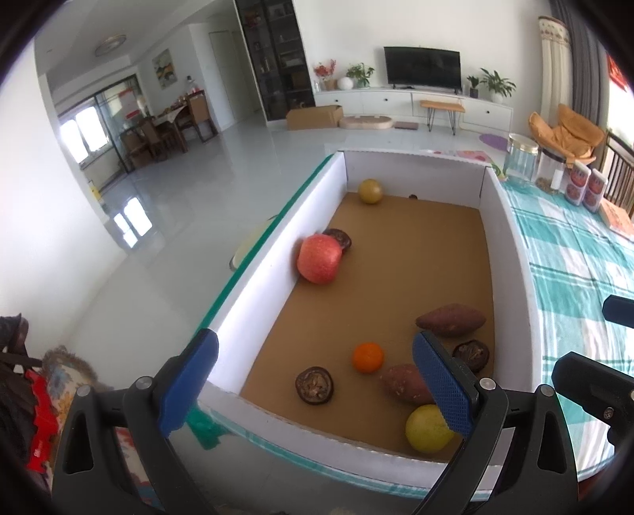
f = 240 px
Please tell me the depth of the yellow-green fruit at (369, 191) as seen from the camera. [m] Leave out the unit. 0.4
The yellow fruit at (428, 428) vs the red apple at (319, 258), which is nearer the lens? yellow fruit
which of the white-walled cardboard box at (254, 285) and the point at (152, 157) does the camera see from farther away point at (152, 157)
